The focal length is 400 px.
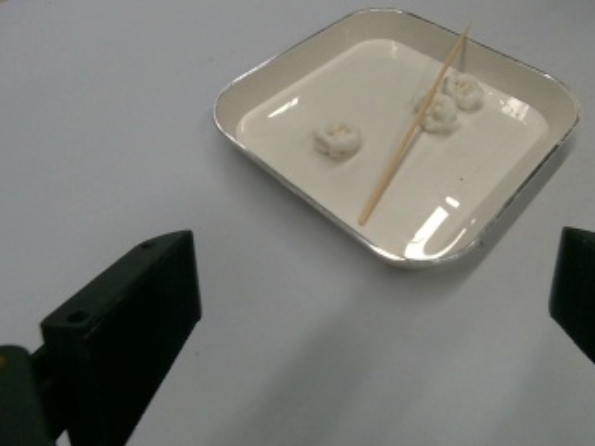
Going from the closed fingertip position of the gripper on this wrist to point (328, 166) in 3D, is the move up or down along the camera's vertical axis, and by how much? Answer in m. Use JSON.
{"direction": "up", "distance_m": 0.035}

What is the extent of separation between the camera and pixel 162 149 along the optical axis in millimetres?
219

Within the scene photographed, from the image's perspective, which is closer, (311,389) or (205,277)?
(311,389)

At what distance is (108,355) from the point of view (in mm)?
66

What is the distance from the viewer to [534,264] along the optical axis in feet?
0.54

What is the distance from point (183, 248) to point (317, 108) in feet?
0.51

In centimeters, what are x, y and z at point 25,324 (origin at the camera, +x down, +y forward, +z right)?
(4.0, 16.6, -10.6)

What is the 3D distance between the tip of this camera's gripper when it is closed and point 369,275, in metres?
0.06

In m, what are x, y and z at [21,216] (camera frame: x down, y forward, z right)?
(-0.003, 0.198, -0.128)

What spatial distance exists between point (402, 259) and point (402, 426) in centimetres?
5.8

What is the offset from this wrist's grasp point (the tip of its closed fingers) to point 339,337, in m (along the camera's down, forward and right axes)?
(0.037, 0.042, -0.004)

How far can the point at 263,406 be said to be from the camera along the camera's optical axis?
0.464ft

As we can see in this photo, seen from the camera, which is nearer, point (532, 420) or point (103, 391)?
point (103, 391)

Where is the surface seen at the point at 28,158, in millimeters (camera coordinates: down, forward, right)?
(-33, 220, -139)

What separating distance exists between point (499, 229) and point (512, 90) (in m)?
0.10

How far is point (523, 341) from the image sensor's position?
0.15 m

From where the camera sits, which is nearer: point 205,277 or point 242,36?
point 205,277

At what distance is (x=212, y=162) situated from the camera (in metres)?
0.21

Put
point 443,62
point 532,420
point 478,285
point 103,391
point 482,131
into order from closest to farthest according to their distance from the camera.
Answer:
point 103,391 → point 532,420 → point 478,285 → point 482,131 → point 443,62

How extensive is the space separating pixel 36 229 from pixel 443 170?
193 mm

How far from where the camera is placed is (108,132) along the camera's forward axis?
22.9cm

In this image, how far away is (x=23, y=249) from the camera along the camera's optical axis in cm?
18.7

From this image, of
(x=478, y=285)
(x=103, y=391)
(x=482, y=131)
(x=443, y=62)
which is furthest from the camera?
(x=443, y=62)

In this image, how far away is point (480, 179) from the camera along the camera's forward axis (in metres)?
0.19

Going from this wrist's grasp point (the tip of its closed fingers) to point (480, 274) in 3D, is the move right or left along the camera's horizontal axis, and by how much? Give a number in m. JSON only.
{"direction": "right", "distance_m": 0.057}

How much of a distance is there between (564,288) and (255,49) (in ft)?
0.79

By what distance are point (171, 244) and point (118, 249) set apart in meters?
0.11
